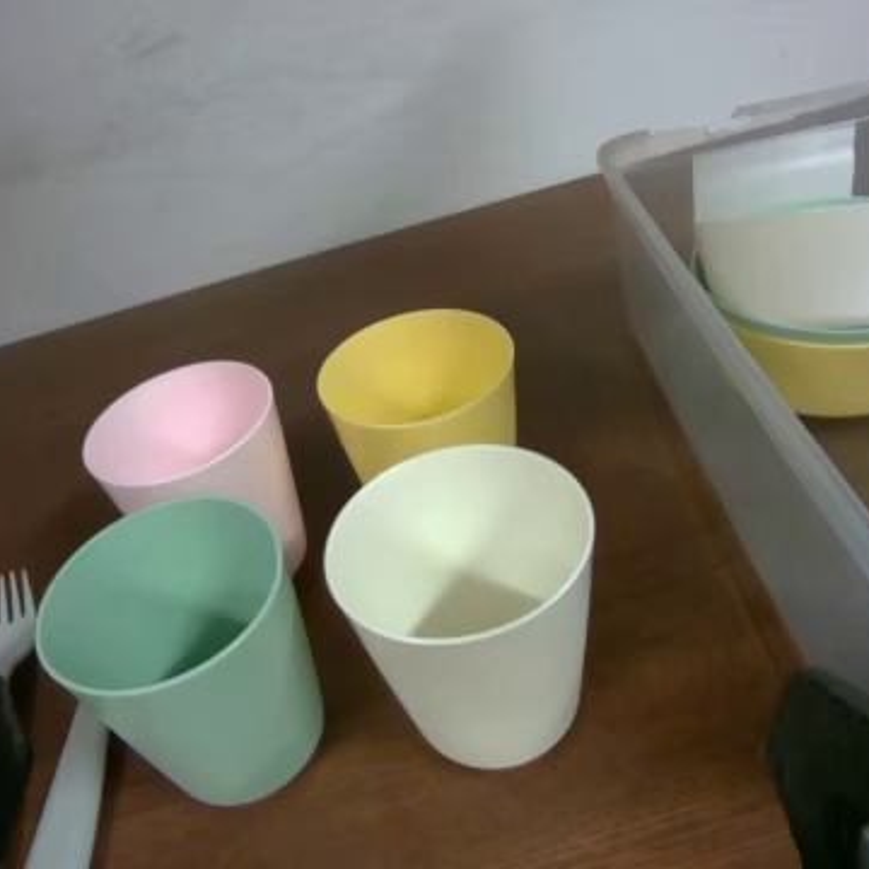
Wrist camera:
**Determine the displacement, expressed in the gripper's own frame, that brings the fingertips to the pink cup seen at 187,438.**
9.6 cm to the left; 7.8 cm down; 23.4 cm forward

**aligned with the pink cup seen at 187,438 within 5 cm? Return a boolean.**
false

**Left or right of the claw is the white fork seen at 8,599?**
left

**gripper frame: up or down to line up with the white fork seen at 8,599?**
down

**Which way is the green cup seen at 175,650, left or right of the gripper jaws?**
left

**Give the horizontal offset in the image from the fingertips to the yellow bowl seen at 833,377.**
17.9 cm to the right

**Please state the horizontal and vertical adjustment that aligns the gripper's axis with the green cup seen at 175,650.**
8.6 cm to the left; 12.7 cm down

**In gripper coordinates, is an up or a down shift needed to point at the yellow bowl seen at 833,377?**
down

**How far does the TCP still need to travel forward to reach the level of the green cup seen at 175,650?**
roughly 15.5 cm

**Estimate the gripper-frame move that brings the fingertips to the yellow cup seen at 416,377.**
0.4 cm to the right; 5.3 cm down; 24.3 cm forward

